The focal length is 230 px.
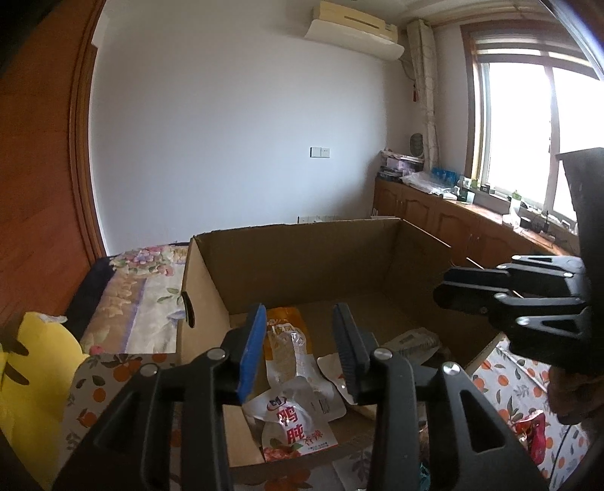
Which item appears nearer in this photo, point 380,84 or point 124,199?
point 124,199

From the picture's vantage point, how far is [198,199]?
166.8 centimetres

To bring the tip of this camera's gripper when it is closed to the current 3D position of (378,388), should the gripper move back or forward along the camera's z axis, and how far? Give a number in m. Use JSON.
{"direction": "back", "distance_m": 0.067}

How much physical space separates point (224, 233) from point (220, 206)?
1.624 m

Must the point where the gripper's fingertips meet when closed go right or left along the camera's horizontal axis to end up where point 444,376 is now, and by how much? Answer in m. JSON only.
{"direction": "right", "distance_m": 0.048}

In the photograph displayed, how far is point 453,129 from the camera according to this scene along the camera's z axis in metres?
1.433

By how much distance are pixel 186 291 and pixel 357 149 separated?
204.4 cm

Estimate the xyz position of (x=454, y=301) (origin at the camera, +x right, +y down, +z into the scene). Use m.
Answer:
(0.102, 0.033, 0.127)

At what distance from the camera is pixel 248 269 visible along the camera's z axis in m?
0.286

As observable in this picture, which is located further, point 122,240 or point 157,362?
point 122,240

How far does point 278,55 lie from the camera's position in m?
1.330

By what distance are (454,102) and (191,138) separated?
2.143 meters

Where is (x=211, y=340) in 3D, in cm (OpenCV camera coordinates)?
(-7.7, 7.7, 18.0)

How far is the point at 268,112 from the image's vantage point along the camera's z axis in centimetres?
153.9

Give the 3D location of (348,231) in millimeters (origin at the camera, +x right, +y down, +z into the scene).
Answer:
(67, -26, 315)

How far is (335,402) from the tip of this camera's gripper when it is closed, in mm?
123

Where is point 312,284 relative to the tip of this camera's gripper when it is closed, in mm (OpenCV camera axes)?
(18, 13, 199)

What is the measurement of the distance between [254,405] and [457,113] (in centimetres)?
219.2

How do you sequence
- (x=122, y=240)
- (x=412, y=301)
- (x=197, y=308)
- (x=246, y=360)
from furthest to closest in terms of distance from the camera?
(x=122, y=240)
(x=412, y=301)
(x=197, y=308)
(x=246, y=360)

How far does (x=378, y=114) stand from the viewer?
1.779 m

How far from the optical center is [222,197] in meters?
1.725

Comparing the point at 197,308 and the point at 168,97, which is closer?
the point at 197,308

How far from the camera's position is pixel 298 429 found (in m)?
0.157

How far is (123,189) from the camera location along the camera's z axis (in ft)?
4.608

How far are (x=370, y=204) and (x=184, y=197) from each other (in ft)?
5.526

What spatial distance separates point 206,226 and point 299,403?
1.807m

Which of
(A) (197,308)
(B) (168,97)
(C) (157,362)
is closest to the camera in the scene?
(A) (197,308)
